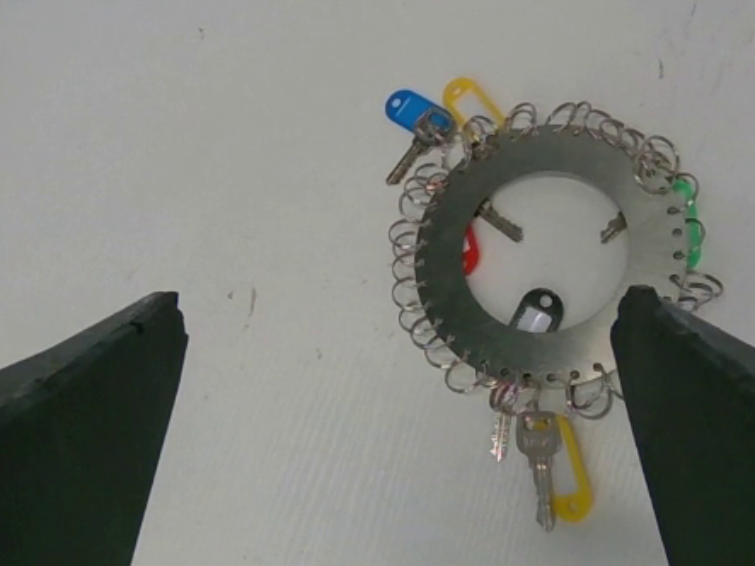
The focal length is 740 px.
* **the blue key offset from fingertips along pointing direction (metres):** 0.25
